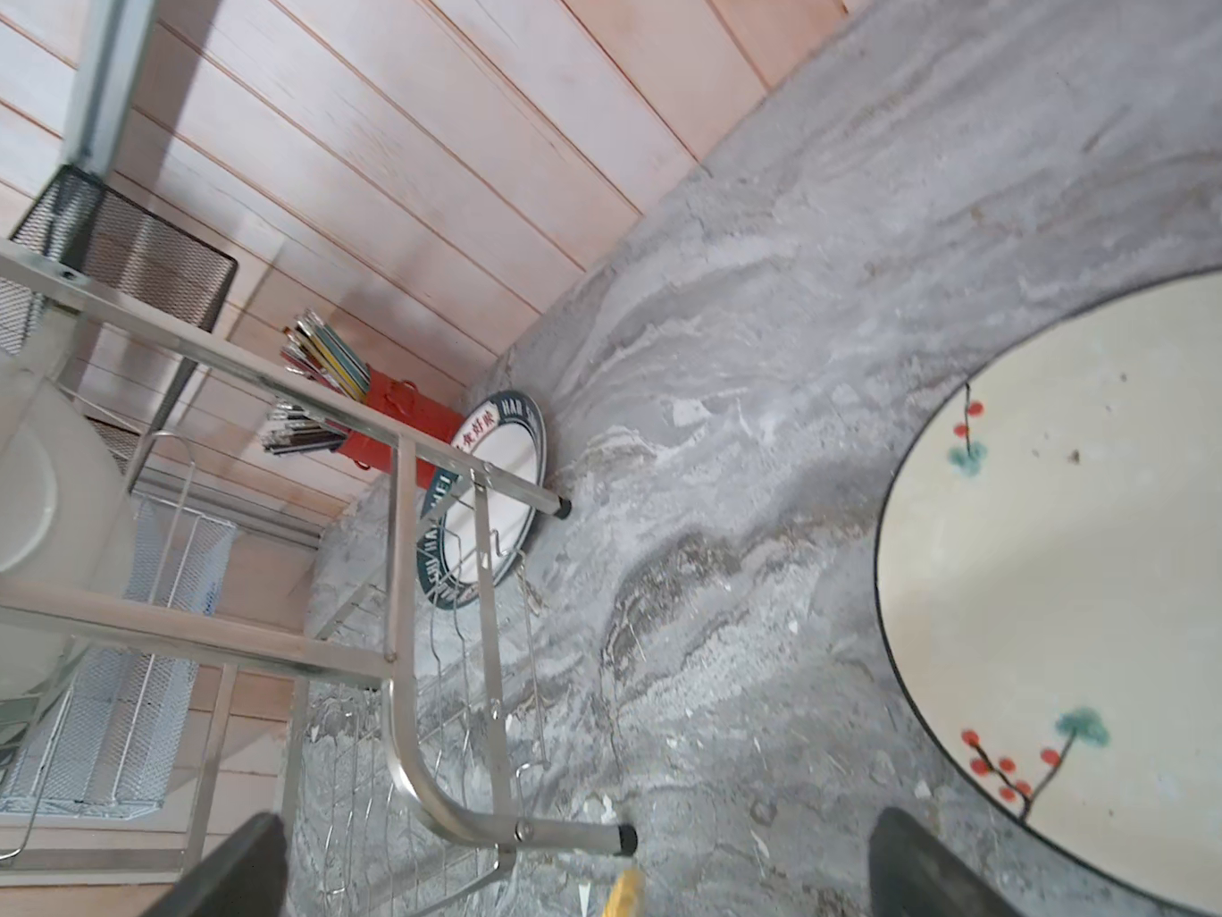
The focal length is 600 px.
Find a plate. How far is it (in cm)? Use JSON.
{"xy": [1179, 555], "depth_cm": 20.9}
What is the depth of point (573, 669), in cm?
42.1
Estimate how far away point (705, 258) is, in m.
0.453
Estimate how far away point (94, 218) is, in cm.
49.0
